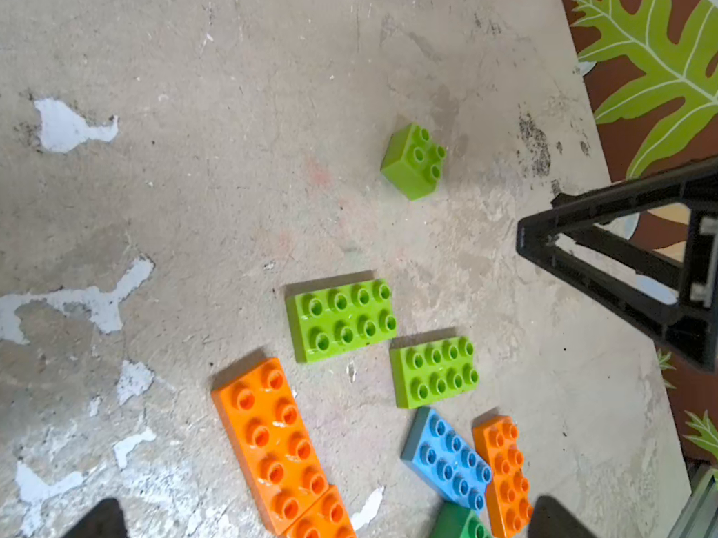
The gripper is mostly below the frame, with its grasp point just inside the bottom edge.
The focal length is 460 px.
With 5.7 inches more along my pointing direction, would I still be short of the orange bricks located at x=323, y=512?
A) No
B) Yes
A

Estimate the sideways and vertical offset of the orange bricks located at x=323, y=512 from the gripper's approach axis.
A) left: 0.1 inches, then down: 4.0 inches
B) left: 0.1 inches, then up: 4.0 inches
A

